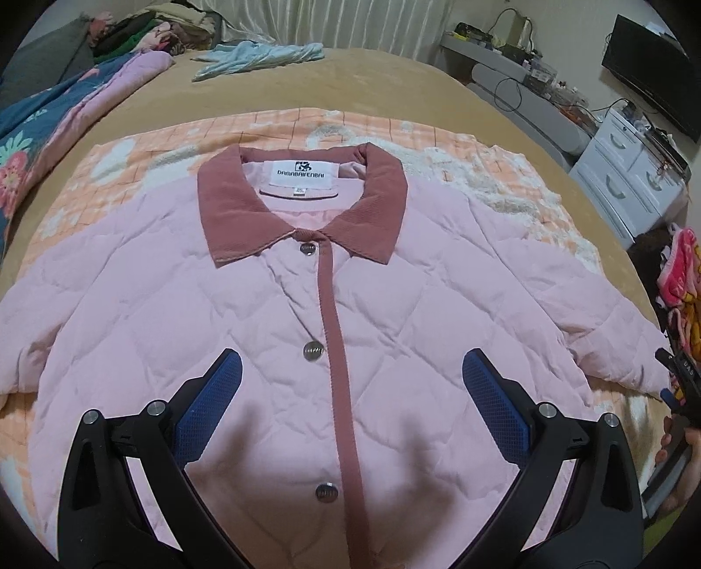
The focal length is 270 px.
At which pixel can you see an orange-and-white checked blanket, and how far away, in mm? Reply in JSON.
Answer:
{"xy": [145, 149], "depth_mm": 326}

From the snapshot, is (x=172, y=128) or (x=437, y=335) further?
(x=172, y=128)

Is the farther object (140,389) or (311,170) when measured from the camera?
(311,170)

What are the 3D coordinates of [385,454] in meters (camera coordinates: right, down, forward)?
(0.023, 0.114, 0.148)

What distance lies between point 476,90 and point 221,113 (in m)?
1.949

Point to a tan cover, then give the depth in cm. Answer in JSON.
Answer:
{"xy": [386, 83], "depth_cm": 65.3}

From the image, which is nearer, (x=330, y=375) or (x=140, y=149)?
(x=330, y=375)

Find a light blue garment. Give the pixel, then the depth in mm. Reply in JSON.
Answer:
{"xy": [259, 57], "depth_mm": 615}

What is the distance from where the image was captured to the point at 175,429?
0.058 meters

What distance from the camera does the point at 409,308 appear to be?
0.216 meters

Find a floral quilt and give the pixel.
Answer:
[40,131]

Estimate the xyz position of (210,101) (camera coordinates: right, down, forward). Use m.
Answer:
(-0.318, -0.407, 0.459)

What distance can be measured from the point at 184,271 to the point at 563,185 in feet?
2.565

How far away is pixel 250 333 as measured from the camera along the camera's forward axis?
0.185m

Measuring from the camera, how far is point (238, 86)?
1.720ft

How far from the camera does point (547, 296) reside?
231 mm

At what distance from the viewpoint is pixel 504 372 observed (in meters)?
0.191

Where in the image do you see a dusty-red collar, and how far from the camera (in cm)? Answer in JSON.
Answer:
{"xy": [374, 212], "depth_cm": 26.2}

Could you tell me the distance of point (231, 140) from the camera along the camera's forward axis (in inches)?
13.83

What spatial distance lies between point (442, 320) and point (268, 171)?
244 mm

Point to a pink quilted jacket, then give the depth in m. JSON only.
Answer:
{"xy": [246, 315], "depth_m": 0.192}

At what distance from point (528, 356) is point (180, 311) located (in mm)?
299

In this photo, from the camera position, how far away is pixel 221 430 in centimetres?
14.1
